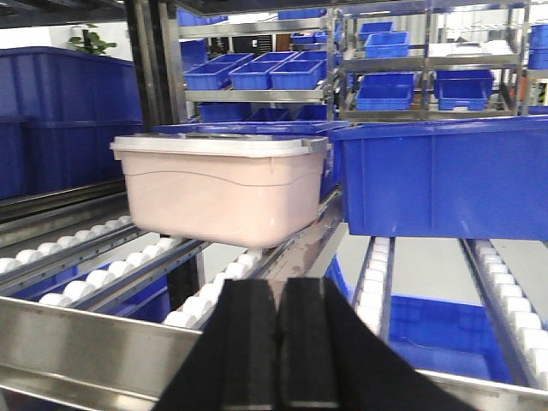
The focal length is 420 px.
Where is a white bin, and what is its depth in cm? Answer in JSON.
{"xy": [218, 189], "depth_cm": 58.5}
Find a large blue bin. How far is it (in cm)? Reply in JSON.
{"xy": [445, 175], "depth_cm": 63.3}
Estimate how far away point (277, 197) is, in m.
0.572
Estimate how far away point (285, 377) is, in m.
0.080
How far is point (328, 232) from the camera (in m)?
0.626
